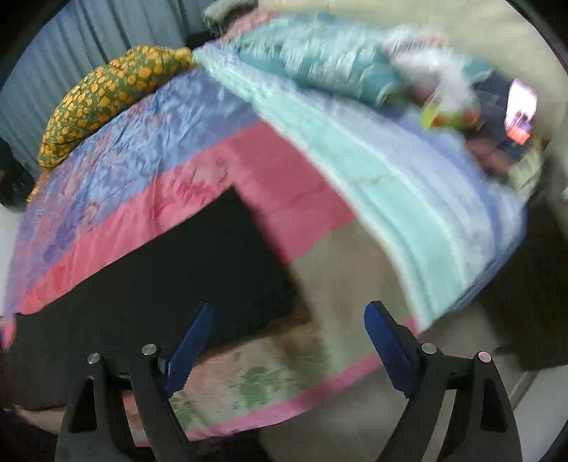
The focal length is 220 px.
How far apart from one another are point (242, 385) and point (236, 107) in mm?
448

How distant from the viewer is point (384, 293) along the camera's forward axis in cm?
17.1

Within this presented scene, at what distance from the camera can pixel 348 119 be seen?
289mm

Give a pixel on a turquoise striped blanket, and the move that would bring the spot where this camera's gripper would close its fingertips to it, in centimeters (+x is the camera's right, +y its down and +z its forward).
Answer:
[373, 170], offset (9.8, -12.1, 9.8)

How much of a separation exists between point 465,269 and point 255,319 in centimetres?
21.5

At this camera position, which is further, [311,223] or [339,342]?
[311,223]

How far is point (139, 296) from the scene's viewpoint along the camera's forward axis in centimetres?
19.1

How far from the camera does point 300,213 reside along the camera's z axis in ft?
0.712

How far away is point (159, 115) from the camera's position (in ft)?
1.489

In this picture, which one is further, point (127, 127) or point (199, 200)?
point (127, 127)

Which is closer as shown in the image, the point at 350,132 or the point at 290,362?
the point at 290,362

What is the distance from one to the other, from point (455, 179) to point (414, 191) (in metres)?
0.069

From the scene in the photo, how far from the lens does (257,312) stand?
0.168m

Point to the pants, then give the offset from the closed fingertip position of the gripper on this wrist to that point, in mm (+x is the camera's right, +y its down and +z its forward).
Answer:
[160, 270], offset (-134, -9, 72)

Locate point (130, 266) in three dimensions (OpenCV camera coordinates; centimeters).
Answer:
(-18.7, 2.6, 21.2)

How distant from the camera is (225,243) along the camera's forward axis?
0.199 m

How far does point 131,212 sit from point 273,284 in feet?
0.874

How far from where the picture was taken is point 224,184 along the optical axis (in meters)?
0.258

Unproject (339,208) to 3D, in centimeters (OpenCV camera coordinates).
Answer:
(5.2, -3.6, 21.1)
